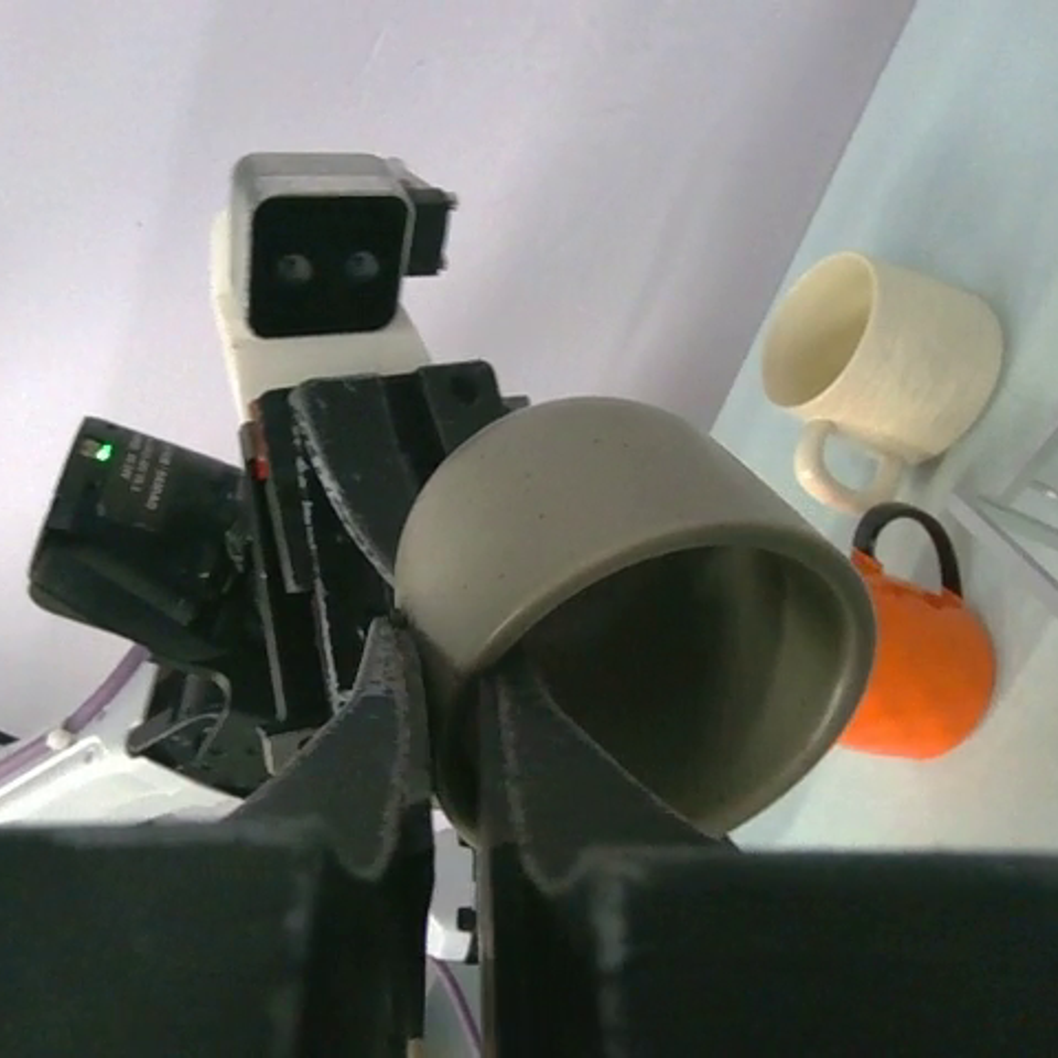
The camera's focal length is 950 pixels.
Quick check: the cream mug @ x=880, y=342 wider than 5 cm? (yes/no)
Yes

I want to know how far the cream mug @ x=880, y=342 is from the camera. A rough figure will do.
47 cm

What depth does the camera see the cup @ x=602, y=549 at? A rough figure will do.
12 cm

